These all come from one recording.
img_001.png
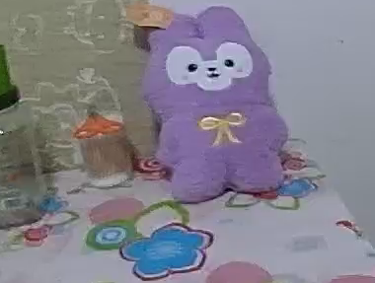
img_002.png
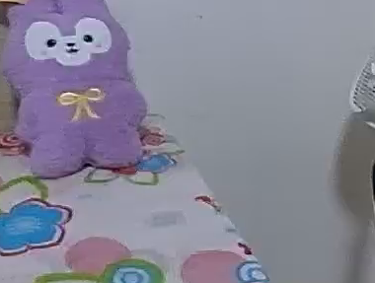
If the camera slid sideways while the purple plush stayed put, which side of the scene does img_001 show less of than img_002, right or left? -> right
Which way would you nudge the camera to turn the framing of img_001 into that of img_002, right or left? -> right
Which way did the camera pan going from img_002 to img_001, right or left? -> left
